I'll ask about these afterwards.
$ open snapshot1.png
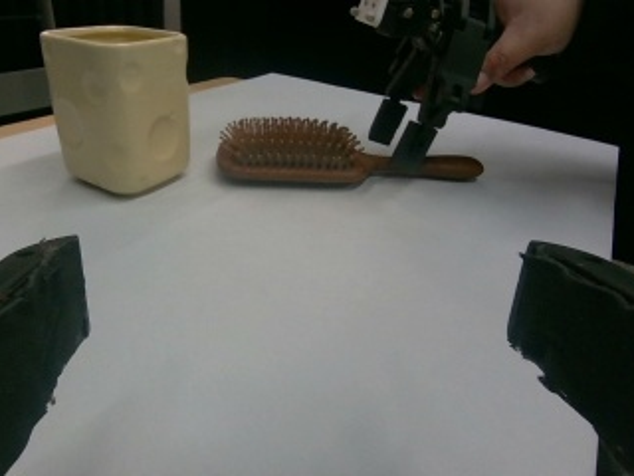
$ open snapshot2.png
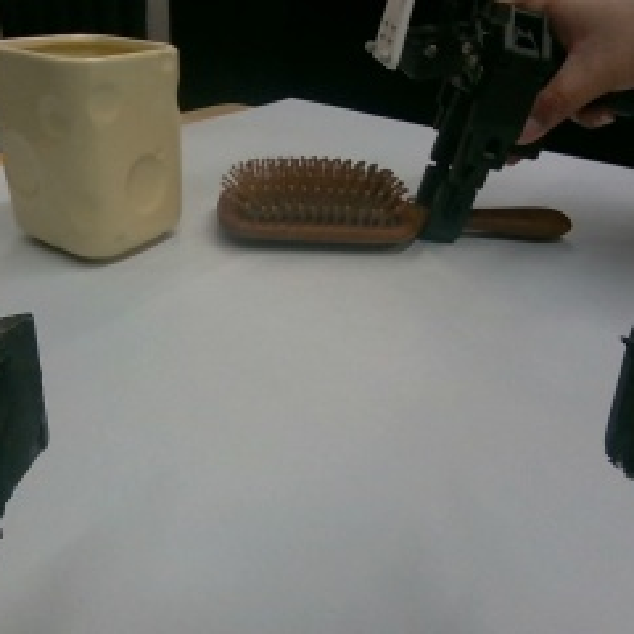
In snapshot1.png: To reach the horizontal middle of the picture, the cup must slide right.
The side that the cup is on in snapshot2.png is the left.
